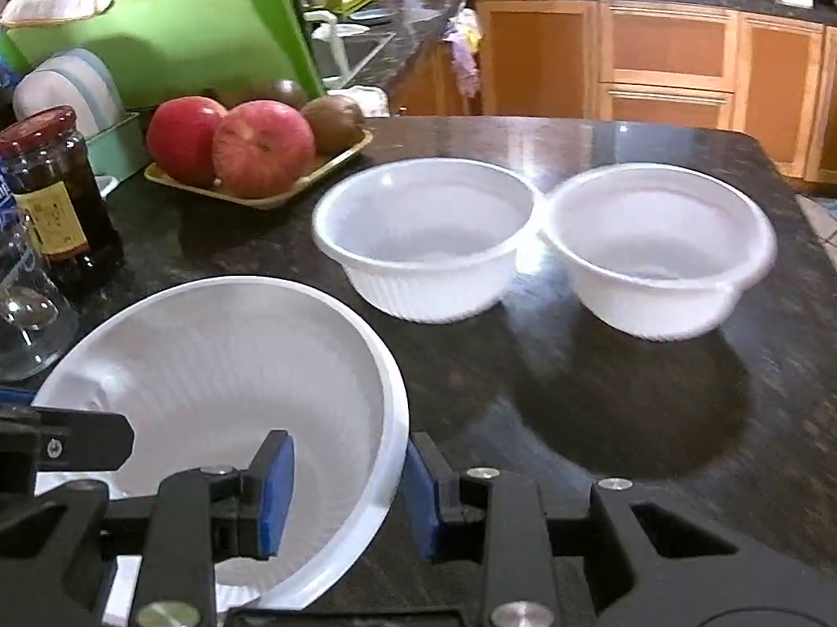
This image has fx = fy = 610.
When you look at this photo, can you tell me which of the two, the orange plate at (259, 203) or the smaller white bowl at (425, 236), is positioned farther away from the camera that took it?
Of the orange plate at (259, 203) and the smaller white bowl at (425, 236), the one farther from the camera is the orange plate.
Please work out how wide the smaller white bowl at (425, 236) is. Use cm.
The smaller white bowl at (425, 236) is roughly 10.8 cm across.
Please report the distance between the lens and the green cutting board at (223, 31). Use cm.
From where the picture was taken, the green cutting board at (223, 31) is about 59.6 cm away.
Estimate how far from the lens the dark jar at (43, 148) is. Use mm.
From where the picture was taken, the dark jar at (43, 148) is about 377 mm away.
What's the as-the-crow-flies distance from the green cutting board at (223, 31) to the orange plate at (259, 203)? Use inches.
The segment joining the green cutting board at (223, 31) and the orange plate at (259, 203) has a length of 9.9 in.
